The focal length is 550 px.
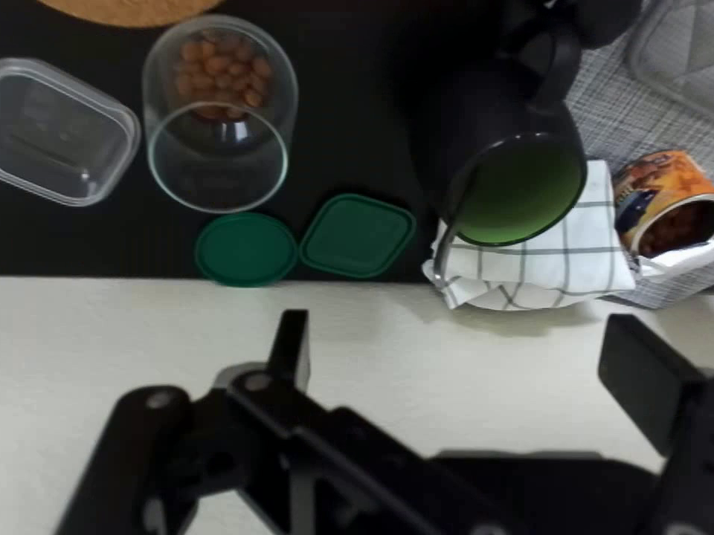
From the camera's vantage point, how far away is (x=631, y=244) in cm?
45.6

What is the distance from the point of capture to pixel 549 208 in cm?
35.2

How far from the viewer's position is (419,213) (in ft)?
1.569

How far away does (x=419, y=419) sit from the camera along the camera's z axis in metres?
0.448

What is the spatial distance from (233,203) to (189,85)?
9.2cm

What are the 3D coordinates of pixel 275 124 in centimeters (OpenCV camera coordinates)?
(-5.3, -9.3, 35.5)

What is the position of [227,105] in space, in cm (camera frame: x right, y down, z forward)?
(-8.4, -10.6, 35.4)

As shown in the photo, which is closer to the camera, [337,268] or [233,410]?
[233,410]

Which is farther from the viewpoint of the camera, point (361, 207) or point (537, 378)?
point (537, 378)

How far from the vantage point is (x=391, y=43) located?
1.185 feet

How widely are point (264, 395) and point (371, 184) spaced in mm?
352

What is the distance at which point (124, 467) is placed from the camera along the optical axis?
3.46 inches

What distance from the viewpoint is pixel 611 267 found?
45.2 cm

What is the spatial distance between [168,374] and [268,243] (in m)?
0.136

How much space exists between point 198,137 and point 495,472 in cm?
31.8

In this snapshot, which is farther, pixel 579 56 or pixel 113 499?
pixel 579 56

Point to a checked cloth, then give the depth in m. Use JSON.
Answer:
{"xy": [547, 259], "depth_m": 0.453}

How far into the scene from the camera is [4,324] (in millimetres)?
430
